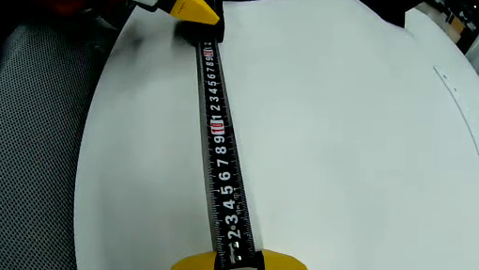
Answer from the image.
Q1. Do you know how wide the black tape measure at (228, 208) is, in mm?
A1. Around 23 mm.

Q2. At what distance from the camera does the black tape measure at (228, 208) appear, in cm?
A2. Around 12.0 cm.

